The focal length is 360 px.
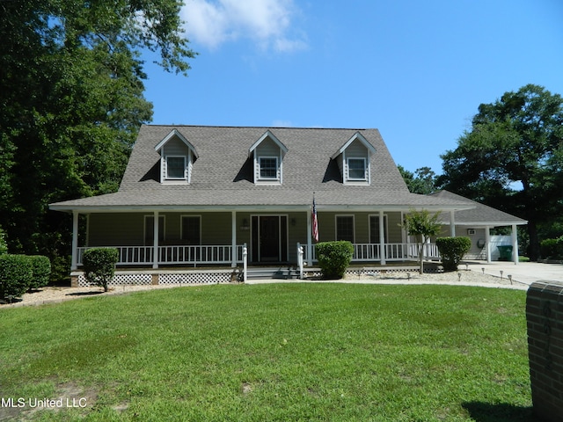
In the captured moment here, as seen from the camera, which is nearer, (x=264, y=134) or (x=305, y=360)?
(x=305, y=360)

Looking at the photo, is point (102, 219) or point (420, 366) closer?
point (420, 366)

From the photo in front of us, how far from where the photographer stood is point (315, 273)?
1530 cm

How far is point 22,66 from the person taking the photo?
14.4 meters

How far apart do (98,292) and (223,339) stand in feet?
27.7

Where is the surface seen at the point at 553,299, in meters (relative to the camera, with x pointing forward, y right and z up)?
(3.28, 2.45, -0.80)

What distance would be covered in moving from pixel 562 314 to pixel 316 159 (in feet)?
55.2

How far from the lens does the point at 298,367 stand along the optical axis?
15.5ft

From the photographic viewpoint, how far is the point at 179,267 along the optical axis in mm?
15312

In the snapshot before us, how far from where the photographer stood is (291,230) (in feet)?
57.8

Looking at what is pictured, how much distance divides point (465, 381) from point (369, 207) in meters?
11.5

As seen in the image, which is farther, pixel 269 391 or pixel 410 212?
pixel 410 212

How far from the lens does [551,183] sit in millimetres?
30547

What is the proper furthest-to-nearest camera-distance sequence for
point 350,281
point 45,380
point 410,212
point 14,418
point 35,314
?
point 410,212 → point 350,281 → point 35,314 → point 45,380 → point 14,418

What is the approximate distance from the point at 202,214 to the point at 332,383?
44.9 ft

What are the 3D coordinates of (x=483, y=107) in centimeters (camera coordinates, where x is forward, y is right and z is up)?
(4131, 2295, 1175)

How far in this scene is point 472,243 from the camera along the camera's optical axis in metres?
27.2

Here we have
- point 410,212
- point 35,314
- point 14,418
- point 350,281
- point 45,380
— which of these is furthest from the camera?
point 410,212

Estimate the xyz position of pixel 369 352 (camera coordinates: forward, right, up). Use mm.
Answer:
(5215, 1268, -2038)

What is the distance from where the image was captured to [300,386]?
4184mm

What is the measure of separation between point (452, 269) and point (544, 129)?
2809 centimetres

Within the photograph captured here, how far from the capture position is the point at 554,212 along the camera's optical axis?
31688mm

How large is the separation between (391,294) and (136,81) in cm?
2925
